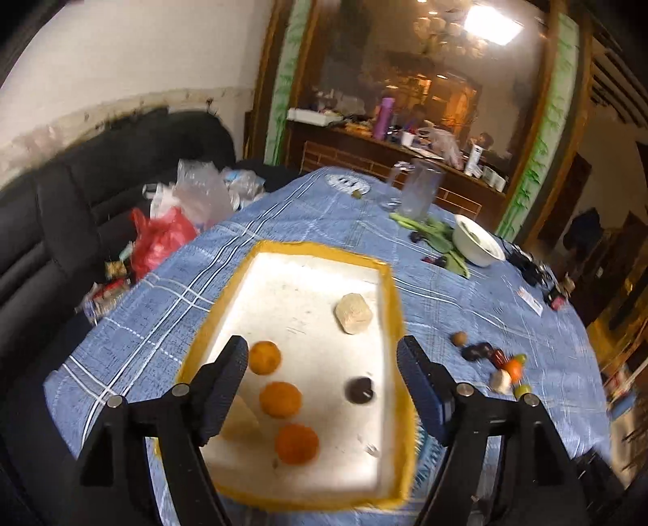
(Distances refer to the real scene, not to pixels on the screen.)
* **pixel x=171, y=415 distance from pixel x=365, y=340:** 9.6 inches
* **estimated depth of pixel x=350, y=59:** 40.5 inches
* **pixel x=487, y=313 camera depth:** 14.3 inches
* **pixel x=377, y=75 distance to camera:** 40.6 inches
